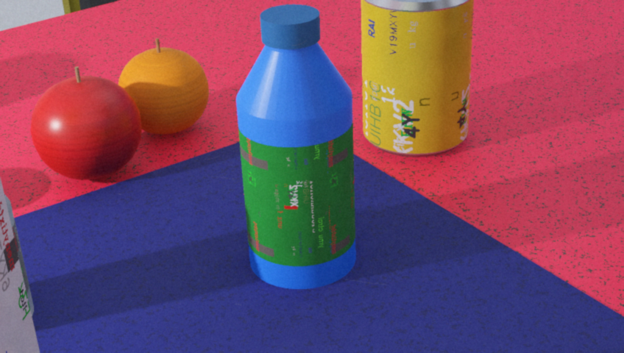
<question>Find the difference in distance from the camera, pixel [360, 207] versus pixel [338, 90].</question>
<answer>roughly 111 millimetres</answer>
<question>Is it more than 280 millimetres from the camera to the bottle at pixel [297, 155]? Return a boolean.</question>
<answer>true</answer>
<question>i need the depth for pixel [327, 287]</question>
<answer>roughly 530 millimetres</answer>
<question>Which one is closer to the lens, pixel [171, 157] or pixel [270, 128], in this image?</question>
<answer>pixel [270, 128]</answer>
